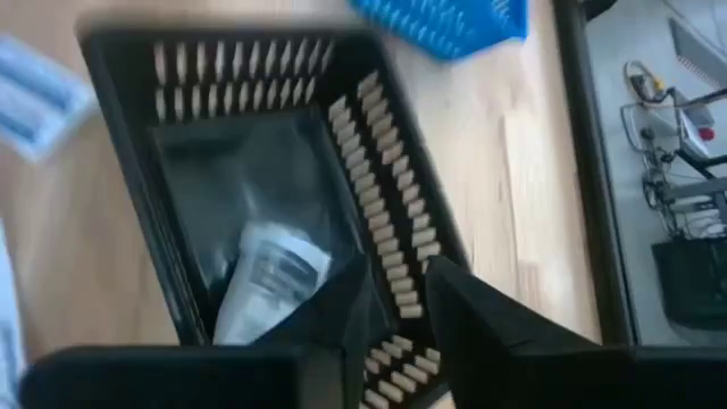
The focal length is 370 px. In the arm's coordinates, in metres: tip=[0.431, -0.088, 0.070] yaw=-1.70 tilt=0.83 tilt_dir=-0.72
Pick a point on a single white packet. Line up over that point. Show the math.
Single white packet: pixel (267, 273)
Where the gripper would land: (303, 285)
Offset right in the picture ≈ -0.017 m
Offset up in the picture ≈ 0.005 m
Picture right, in the arm's axes = (cos(yaw), sin(yaw)) = (cos(-1.70), sin(-1.70)) = (-0.129, -0.992)
Picture up, in the arm's axes = (-sin(yaw), cos(yaw)) = (0.992, -0.129)
Move = offset right · picture right + offset up · picture up = -0.017 · (-0.129, -0.992) + 0.005 · (0.992, -0.129) = (0.007, 0.016) m
Goal = tip + move = (0.431, -0.088) + (0.007, 0.016) = (0.438, -0.072) m
Distance to move = √(0.007² + 0.016²) = 0.017 m
Lined up before moving (within 0.02 m)? 0.017 < 0.02, so yes
